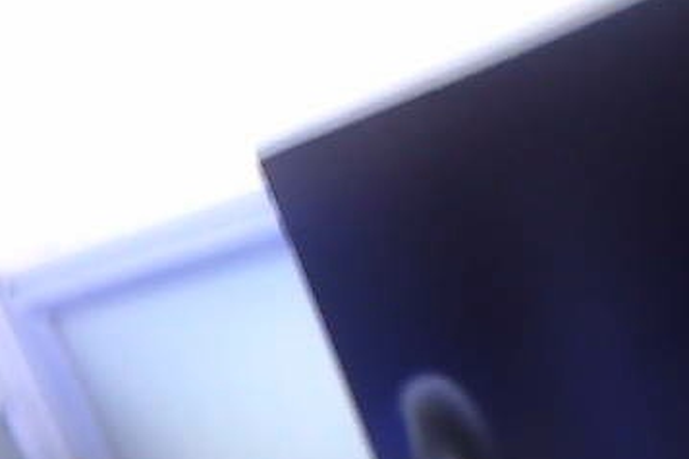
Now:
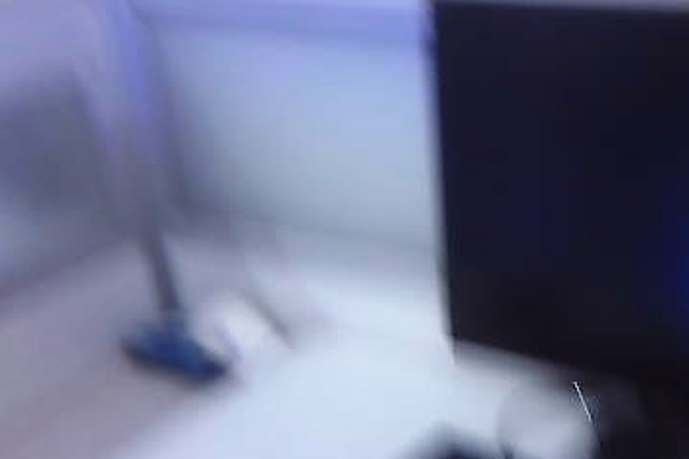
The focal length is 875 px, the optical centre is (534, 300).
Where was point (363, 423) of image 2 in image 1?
out of view
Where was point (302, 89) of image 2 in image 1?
[236, 358]
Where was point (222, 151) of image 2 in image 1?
[181, 457]
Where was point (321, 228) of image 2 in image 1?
out of view
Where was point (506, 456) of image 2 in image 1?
out of view
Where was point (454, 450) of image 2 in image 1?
out of view
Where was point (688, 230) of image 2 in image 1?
out of view
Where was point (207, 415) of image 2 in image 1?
out of view
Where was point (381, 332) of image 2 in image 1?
out of view
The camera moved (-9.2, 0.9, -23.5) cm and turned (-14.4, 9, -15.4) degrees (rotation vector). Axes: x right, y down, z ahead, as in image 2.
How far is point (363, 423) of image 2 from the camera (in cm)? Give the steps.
In image 1: out of view, so can't triangulate
Depth by eye: about 82.4 cm
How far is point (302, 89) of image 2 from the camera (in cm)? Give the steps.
In image 1: (236, 358)
Lens distortion: small
Corrected for the turn = (236, 358) rotated by (14.4, -9, 15.4) degrees = (88, 24)
Disparity in x = 88 - 302 = -214 px
Pixels from centre = 88 - 534 = -446 px
Depth = (focal length * move right - pixels from centre * move ahead) / disparity = (875 * (-9.2) - (-446) * (-23.5)) / (-214) = (-8050 - 10481) / (-214) = -18531 / (-214) = 86.6 cm
